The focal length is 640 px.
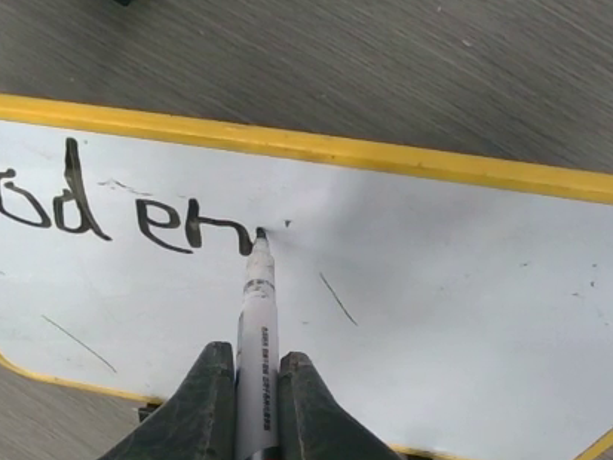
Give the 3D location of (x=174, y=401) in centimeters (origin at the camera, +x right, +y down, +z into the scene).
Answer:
(-2.2, 2.9, 10.6)

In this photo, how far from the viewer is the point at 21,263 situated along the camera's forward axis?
0.783ft

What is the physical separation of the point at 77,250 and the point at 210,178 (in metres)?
0.07

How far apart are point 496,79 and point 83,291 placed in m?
0.22

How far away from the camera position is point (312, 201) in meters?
0.18

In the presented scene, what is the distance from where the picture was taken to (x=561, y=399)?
9.50 inches

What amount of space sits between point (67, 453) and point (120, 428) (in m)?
0.04

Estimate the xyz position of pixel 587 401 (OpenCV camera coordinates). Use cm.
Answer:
(10.4, 6.4, 23.9)

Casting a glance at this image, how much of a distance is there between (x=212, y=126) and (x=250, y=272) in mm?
38

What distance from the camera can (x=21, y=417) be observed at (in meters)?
0.37

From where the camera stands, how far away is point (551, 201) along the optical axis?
160 mm

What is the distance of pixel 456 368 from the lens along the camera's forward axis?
24.0 cm

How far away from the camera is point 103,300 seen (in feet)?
0.82

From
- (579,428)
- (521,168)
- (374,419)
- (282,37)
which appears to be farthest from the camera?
(282,37)

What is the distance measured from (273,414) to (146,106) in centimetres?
27.2

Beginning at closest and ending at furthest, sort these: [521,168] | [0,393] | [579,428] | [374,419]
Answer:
[521,168] < [579,428] < [374,419] < [0,393]

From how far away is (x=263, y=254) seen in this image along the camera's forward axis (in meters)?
0.18

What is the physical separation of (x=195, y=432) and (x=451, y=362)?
162 millimetres

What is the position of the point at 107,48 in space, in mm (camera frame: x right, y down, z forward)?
(-109, -99, 355)

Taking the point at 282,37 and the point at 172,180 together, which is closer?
the point at 172,180

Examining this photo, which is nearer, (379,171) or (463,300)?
(379,171)

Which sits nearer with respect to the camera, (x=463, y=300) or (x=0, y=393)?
(x=463, y=300)

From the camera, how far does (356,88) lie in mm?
340
